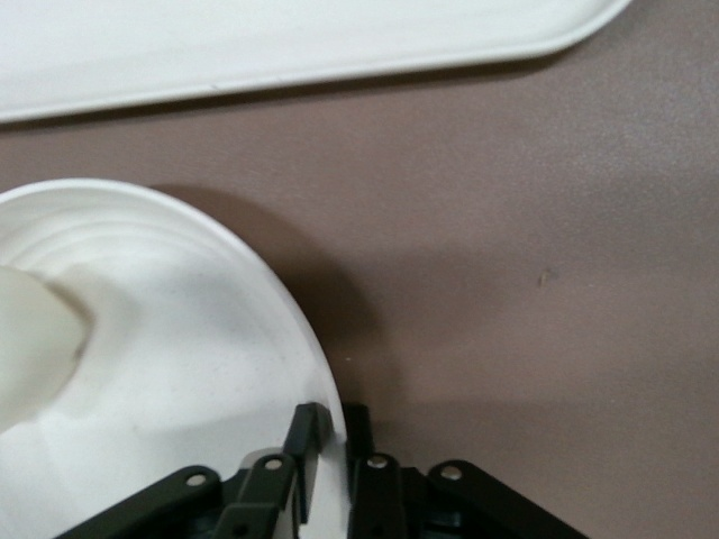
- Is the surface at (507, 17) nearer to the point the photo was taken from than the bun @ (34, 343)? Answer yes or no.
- Yes.
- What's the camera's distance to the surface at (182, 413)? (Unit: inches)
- It's roughly 6.8 inches from the lens.
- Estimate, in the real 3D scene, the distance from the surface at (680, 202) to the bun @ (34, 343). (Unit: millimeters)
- It's about 238 millimeters.
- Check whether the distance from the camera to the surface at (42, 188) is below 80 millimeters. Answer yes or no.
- No.
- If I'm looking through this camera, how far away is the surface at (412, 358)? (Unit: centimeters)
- Its depth is about 15.3 centimeters.
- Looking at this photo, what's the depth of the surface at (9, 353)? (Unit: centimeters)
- Around 17.3 centimeters.
